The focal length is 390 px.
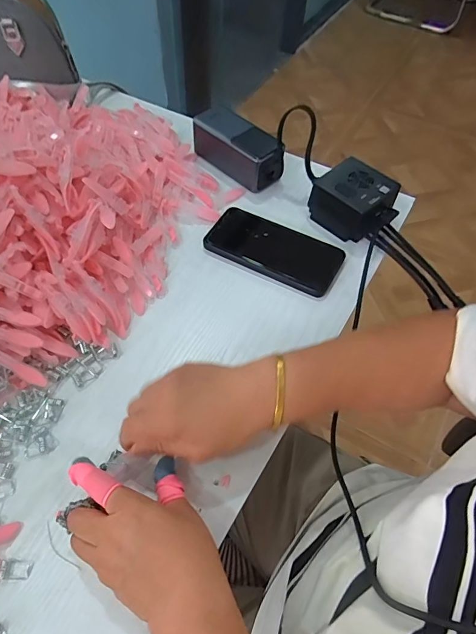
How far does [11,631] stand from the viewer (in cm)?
25.2

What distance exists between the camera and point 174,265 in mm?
470

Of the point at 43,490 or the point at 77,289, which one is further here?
the point at 77,289

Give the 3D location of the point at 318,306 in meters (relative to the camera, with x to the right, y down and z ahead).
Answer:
(0.088, -0.008, 0.450)

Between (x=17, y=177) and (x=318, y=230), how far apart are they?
0.346 metres

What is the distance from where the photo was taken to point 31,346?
365 mm

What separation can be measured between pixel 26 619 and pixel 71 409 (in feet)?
0.562

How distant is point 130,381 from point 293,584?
0.798ft

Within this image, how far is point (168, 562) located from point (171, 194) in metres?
0.440

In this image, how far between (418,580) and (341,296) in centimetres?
28.6

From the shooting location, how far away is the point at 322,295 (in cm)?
44.9

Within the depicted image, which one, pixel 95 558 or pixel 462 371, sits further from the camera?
pixel 462 371

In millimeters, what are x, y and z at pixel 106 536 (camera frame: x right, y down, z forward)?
(-92, 154, 248)

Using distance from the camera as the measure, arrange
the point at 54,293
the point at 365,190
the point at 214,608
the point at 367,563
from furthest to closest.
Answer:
the point at 365,190 > the point at 54,293 > the point at 367,563 > the point at 214,608

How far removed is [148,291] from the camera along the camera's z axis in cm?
44.1

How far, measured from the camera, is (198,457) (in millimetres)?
292

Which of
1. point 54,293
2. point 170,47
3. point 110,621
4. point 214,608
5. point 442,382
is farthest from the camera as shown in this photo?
point 170,47

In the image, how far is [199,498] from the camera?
0.316 metres

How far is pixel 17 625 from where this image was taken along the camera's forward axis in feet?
0.837

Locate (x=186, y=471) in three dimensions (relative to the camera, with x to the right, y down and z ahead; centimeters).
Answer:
(-4.6, 13.8, 32.6)

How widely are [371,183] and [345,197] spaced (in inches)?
1.63

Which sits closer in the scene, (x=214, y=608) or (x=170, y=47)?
(x=214, y=608)

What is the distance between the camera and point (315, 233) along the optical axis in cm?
50.8
